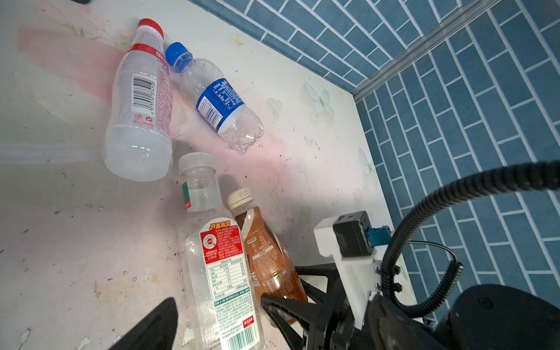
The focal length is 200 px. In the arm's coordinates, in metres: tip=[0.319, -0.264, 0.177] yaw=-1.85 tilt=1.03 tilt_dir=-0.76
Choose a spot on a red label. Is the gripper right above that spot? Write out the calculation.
Red label: at (222, 244)
Where the gripper would land: (176, 292)
Gap right in the picture ~ 0.019 m
Gap up in the picture ~ 0.041 m
Picture right, in the arm's axes = (cos(yaw), sin(yaw)) = (cos(-1.85), sin(-1.85)) = (-0.276, -0.961)
Picture up, in the arm's axes = (-sin(yaw), cos(yaw)) = (0.961, -0.276)
Move = gap right * picture right + gap up * picture up = 0.019 * (-0.276, -0.961) + 0.041 * (0.961, -0.276) = (0.034, -0.030) m
Goal = tip + move = (0.319, -0.264) + (0.034, -0.030) = (0.353, -0.294) m
Distance to move = sqrt(0.034**2 + (-0.030)**2) = 0.045 m
Lined up (within 0.02 m)? 0.045 >= 0.02, so no
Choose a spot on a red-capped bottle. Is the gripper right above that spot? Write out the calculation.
Red-capped bottle: at (139, 105)
Where the gripper would land: (176, 292)
Gap right in the picture ~ -0.076 m
Gap up in the picture ~ 0.156 m
Picture right, in the arm's axes = (cos(yaw), sin(yaw)) = (cos(-1.85), sin(-1.85)) = (-0.276, -0.961)
Picture up, in the arm's axes = (-sin(yaw), cos(yaw)) = (0.961, -0.276)
Move = gap right * picture right + gap up * picture up = -0.076 * (-0.276, -0.961) + 0.156 * (0.961, -0.276) = (0.171, 0.030) m
Goal = tip + move = (0.319, -0.264) + (0.171, 0.030) = (0.490, -0.234) m
Distance to move = sqrt(0.171**2 + 0.030**2) = 0.174 m
Lined up (within 0.02 m)? 0.174 >= 0.02, so no
